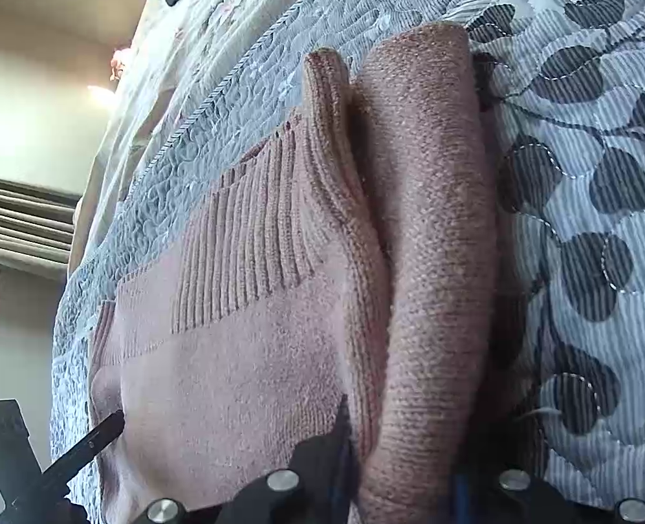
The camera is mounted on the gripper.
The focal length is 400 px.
When you look at this picture and think about how far things are from the camera, which would you say is nearer, the spot at pixel x=489, y=24 or the spot at pixel x=288, y=102? Reply in plain English.
Answer:
Pretty sure it's the spot at pixel x=489, y=24.
Between the spot at pixel x=442, y=101 and the spot at pixel x=330, y=225, which is at greater depth? Reply in plain English.
Answer:
The spot at pixel x=330, y=225, by depth.
Which is farther away in this picture, the spot at pixel x=255, y=206 or the spot at pixel x=554, y=13? Reply in plain English.
Answer:
The spot at pixel x=255, y=206 is further away.
does the spot at pixel x=533, y=189 sit further than 150 mm away from the lens
Answer:
No
